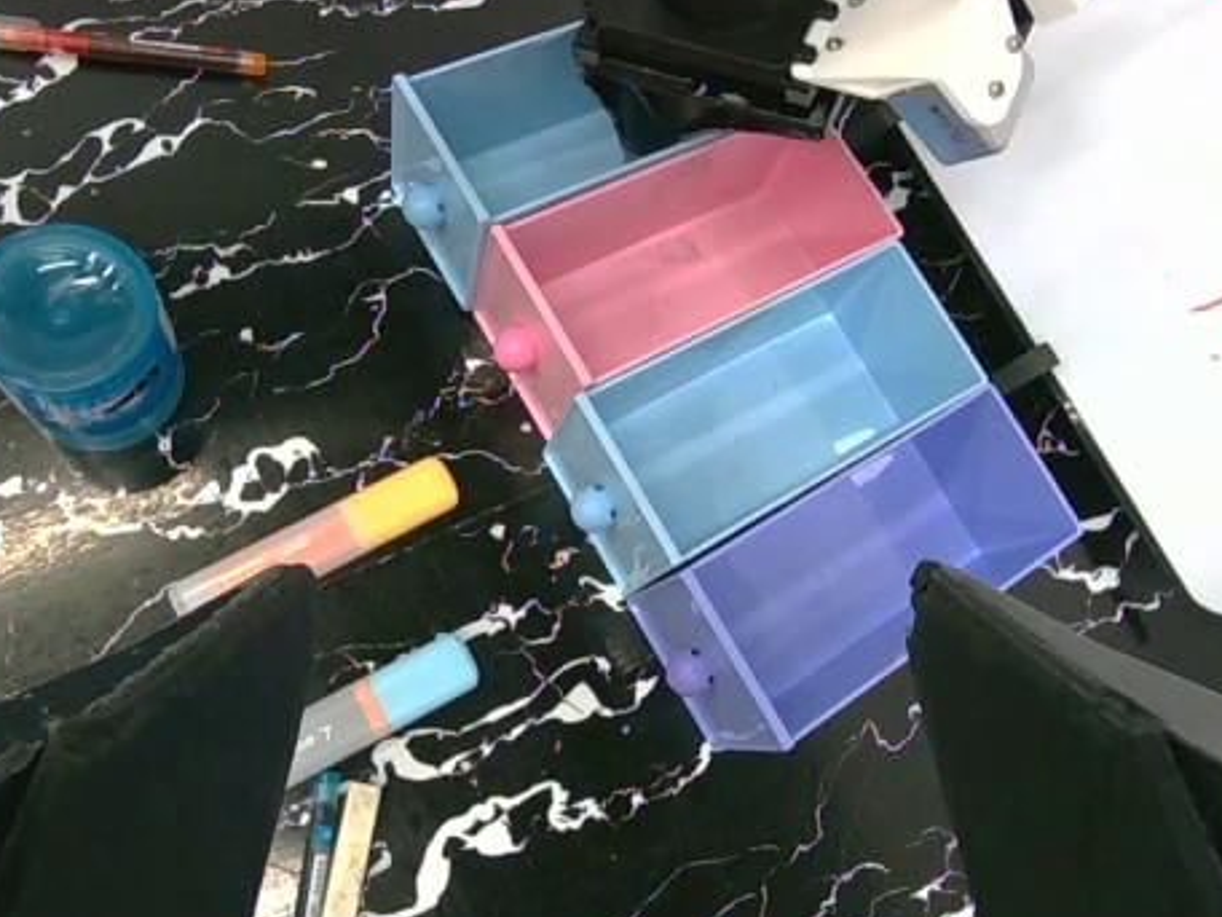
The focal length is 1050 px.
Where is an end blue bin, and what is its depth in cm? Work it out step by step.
Location: (775, 628)
Endpoints: (679, 691), (1047, 470)
Size in the image = sqrt((1047 - 679)**2 + (691 - 470)**2) = 429 px
Actual size ~ 18.2 cm
Distance = focal length * actual size / size in the image = 1050 * 18.2 / 429 = 44.5 cm
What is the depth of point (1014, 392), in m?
0.540
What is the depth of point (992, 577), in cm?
45.2
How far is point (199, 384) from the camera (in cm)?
43.9
